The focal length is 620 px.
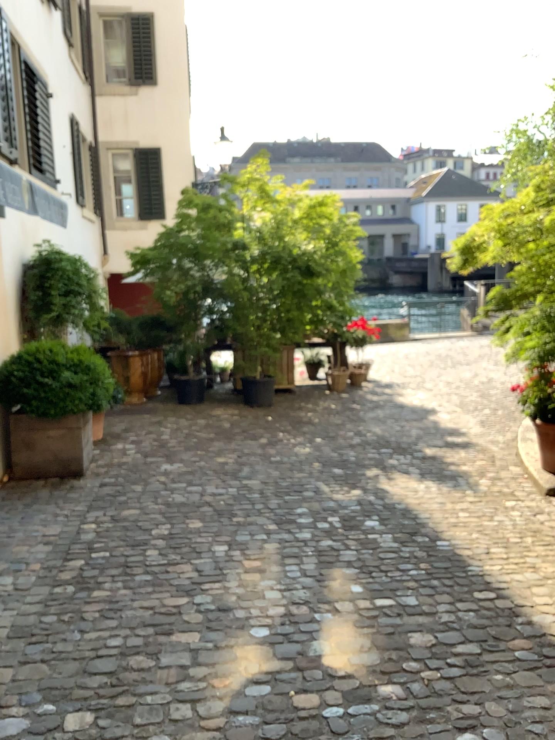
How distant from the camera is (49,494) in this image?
4695mm

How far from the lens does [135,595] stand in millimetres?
3100

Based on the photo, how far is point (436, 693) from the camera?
7.64 ft

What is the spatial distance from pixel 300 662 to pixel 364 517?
177 cm

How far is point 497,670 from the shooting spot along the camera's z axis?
248 centimetres

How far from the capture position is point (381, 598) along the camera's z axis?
10.1 feet

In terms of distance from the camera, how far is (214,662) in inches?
99.8

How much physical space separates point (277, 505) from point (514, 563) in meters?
1.65

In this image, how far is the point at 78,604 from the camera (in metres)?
3.02

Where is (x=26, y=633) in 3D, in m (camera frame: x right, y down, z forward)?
(-1.12, 1.18, 2.78)

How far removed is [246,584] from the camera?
324 centimetres

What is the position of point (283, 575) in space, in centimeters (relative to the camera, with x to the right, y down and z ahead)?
(2, 111, 334)

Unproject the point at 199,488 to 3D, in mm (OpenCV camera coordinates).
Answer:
(-617, 941, 4871)

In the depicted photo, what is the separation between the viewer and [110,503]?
4.50 meters

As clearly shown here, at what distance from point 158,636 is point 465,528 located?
2150 mm
